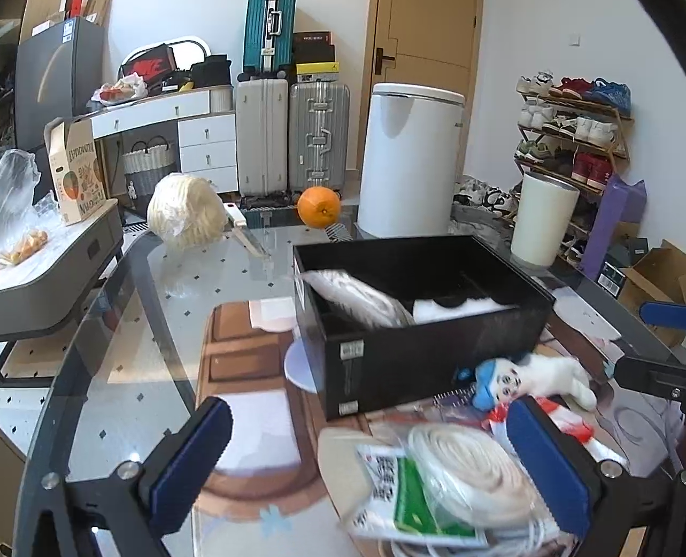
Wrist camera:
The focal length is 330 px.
- Estimate the real-world distance between point (376, 320) and point (602, 148). Answer in centimetres. No need to be exact.
- They're about 160 centimetres apart.
- Work out which of point (511, 100) and point (376, 320) is closer to the camera.
- Point (376, 320) is closer to the camera.
- Distance from point (432, 155) to point (360, 351)? Answer in centimetres. No need to be exact.
- Just about 33 centimetres.
- Point (360, 351) or point (602, 148): which one is farther away from the camera?
- Point (602, 148), it's more distant.
- Please tell me whether point (267, 53) or point (432, 155) is farther from the camera.
- That's point (267, 53).
- Based on this photo, what's the distance between point (511, 100) and point (267, 53)? Answer in centimetres. No need to be exact.
- 165 centimetres
- Need depth of point (170, 89) from the camera. Answer in centimetres. No need to be exact.
- The depth is 148 centimetres.
